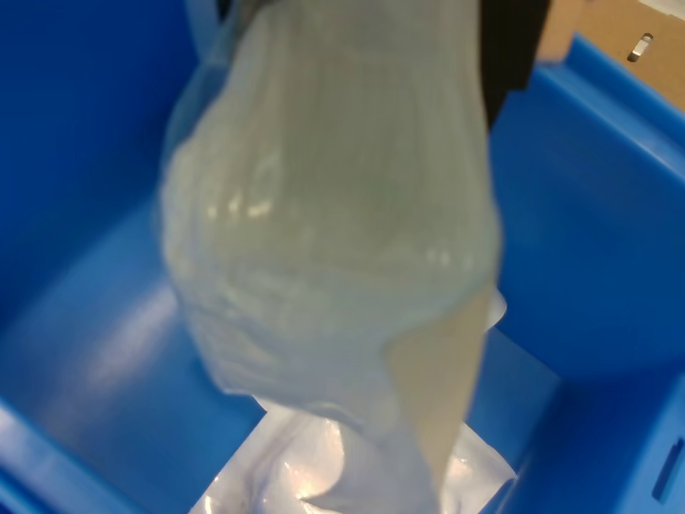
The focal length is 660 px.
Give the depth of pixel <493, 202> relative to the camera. ~8.2 in
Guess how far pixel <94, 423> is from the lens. ~8.9 in
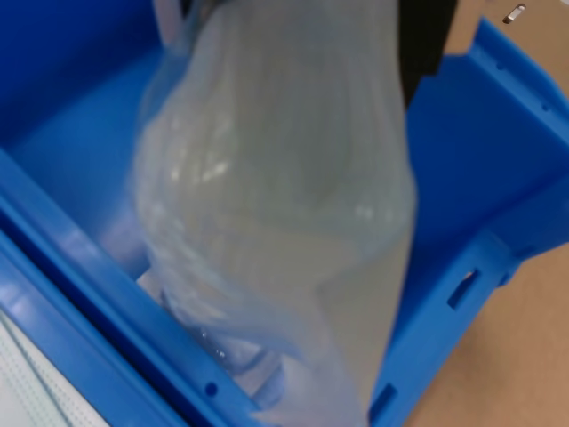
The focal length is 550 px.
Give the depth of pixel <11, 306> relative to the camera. ~5.0 in
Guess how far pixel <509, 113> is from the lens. ~7.6 in
